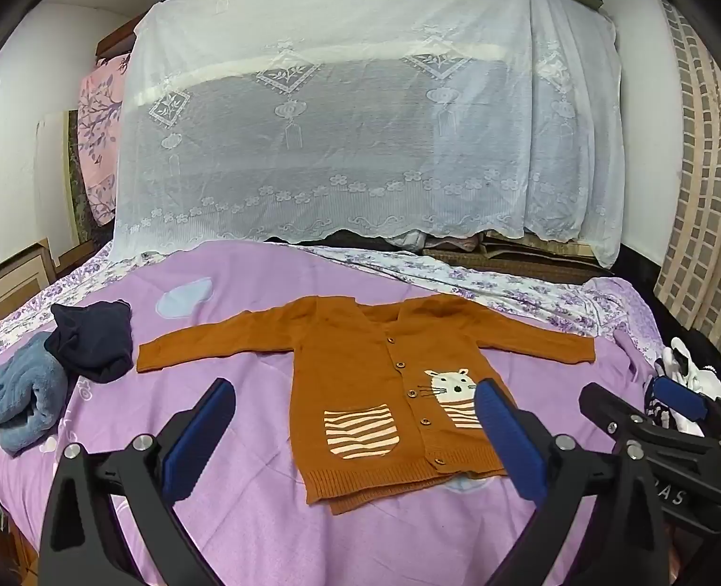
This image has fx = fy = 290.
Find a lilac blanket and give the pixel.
x=245, y=519

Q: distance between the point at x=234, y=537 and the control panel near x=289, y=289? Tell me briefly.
I can't see the control panel here.

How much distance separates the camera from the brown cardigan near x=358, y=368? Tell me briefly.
Looks like 43.1 cm.

